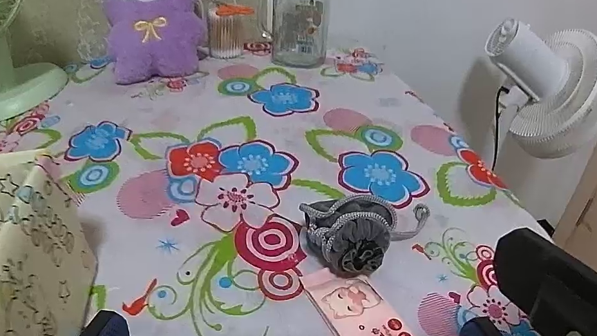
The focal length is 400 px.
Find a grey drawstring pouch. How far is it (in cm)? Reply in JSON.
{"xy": [351, 231], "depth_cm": 23.4}
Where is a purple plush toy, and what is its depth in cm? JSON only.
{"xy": [155, 15], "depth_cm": 46.3}
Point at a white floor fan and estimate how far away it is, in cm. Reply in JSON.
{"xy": [554, 86], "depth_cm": 59.9}
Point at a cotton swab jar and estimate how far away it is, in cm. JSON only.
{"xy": [227, 31], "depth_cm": 54.0}
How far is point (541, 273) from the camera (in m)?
0.079
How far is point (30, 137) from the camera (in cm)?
39.0
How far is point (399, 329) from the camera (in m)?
0.214
